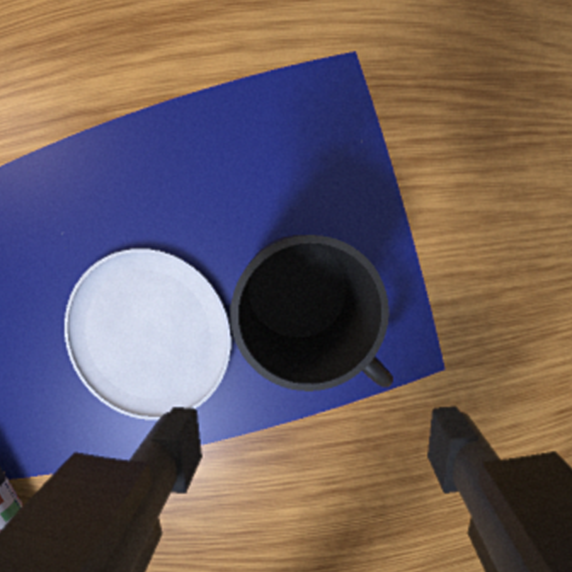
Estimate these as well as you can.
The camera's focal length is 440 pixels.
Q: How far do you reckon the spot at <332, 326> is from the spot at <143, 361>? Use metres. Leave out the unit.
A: 0.15
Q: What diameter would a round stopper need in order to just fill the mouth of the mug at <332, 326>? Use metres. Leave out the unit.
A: 0.08
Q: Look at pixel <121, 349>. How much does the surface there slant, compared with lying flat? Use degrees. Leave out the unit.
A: 0
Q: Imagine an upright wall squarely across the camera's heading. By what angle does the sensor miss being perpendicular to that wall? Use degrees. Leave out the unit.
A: 7
